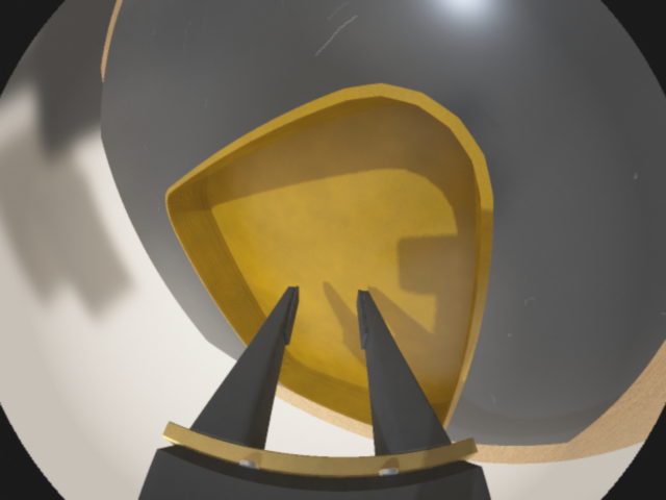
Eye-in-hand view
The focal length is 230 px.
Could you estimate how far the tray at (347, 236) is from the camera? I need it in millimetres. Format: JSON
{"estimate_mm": 132}
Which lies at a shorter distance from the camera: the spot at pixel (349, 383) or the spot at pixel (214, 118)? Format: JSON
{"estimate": "spot at pixel (214, 118)"}
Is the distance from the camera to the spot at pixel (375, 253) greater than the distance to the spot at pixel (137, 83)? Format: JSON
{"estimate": false}
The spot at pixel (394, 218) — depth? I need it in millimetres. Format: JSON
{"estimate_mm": 110}
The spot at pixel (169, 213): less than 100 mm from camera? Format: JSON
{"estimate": false}
